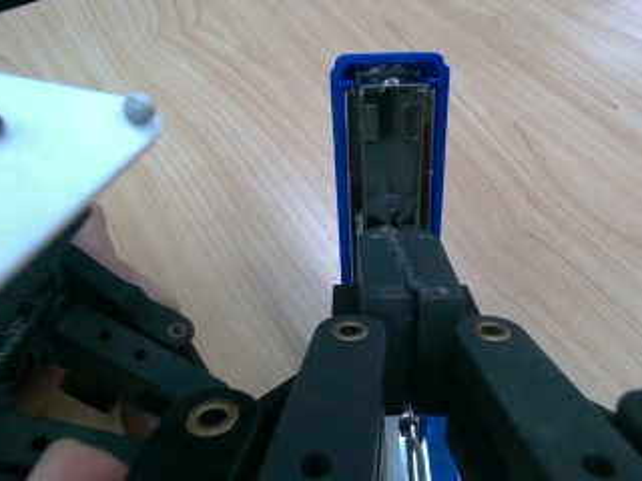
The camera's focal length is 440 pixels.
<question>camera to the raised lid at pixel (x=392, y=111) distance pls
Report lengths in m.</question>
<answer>0.098</answer>
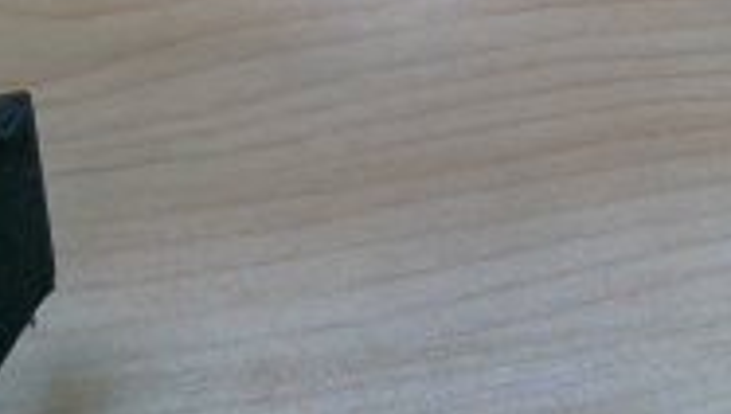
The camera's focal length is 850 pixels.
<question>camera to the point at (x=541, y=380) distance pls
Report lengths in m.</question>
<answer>0.119</answer>
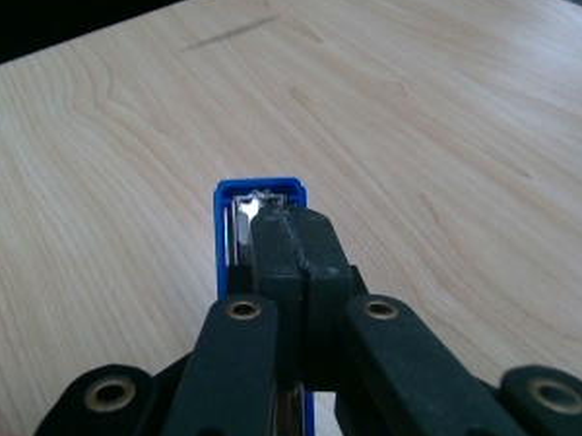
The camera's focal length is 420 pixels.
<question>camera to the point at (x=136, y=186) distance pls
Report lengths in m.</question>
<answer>0.234</answer>
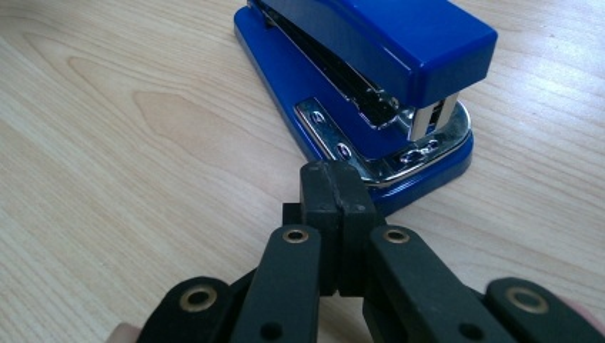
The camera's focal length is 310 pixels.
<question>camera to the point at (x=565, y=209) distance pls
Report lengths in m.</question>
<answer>0.105</answer>
